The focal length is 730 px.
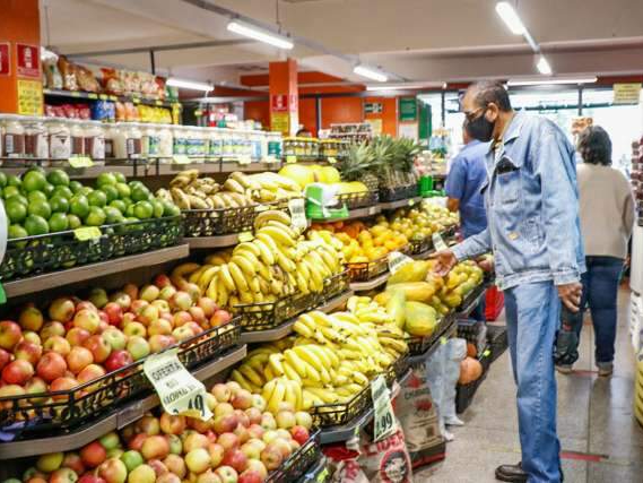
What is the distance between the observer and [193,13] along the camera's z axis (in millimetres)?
12161

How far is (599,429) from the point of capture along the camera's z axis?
477cm

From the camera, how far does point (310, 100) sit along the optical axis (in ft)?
68.1

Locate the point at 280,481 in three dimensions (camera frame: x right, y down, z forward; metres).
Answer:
(-0.15, 0.86, 2.63)

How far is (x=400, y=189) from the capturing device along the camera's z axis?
5862 millimetres

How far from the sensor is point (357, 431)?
10.2ft

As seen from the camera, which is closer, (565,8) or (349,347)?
(349,347)

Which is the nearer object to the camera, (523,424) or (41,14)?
(523,424)

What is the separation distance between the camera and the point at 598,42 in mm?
15970

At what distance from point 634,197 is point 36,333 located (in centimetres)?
498

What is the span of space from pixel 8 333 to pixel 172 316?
701 millimetres

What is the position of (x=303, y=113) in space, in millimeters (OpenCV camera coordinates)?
(-513, -3624, 20829)

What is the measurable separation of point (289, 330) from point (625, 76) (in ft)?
53.0

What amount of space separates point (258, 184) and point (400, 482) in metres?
1.71

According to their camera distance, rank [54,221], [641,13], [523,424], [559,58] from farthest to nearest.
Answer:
[559,58] > [641,13] > [523,424] > [54,221]

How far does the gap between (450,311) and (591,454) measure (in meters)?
1.26

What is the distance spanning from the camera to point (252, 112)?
21.8 metres

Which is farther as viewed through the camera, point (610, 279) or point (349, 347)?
point (610, 279)

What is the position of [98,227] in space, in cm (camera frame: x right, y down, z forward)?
(-75, -5, 248)

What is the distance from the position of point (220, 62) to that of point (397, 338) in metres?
13.3

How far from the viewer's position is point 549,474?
349 cm

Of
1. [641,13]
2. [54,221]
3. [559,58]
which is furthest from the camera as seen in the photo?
[559,58]

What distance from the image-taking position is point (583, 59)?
17158mm
